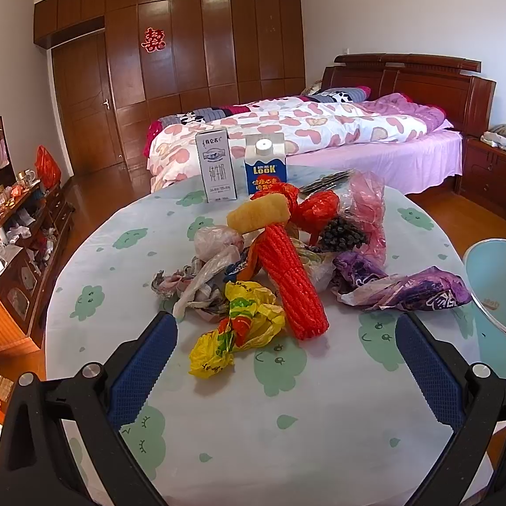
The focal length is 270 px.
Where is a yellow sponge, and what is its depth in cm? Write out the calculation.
Position in the image: (255, 214)
Endpoints: (254, 199), (261, 228)
Size in pixels = √((261 - 254)² + (228 - 199)²) = 30 px
Actual size ≈ 2.9 cm
Distance from the camera = focal length × actual size / size in pixels = 270 × 2.9 / 30 = 26.1 cm
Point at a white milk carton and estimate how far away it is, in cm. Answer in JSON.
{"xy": [213, 144], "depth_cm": 42.6}
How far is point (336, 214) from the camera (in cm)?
25.7
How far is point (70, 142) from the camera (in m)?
2.67
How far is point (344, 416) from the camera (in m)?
0.16
